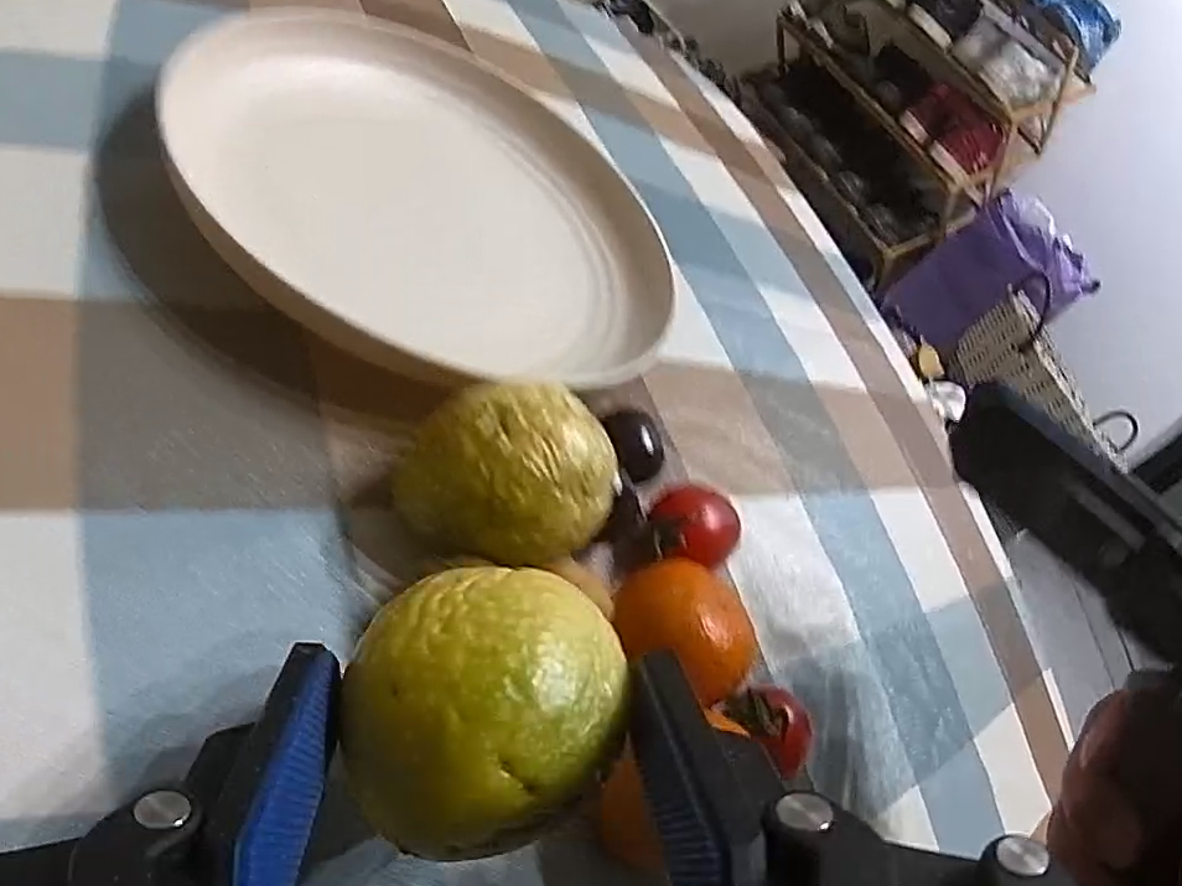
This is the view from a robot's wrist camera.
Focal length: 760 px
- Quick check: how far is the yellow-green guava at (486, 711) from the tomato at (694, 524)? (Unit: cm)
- Around 15.2 cm
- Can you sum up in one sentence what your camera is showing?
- A gripper is around a yellow-green fruit on a checked tablecloth, with other small fruits and an empty cream plate nearby.
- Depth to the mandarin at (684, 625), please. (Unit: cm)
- Around 19.9 cm
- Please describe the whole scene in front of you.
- My gripper's jaws are on either side of a round yellow-green fruit, beside a cluster with another wrinkled yellow-green fruit, orange fruits, red tomatoes and small dark fruits. An empty cream plate lies beyond them on a tablecloth checked in blue, brown and white. In the background there are shelves holding various items, a purple bag and a woven basket or bag.
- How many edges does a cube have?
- Twelve edges
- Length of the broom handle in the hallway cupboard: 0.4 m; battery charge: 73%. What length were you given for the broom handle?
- The broom handle is 0.4 m long.
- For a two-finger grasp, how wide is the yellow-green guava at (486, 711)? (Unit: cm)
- Around 4.3 cm
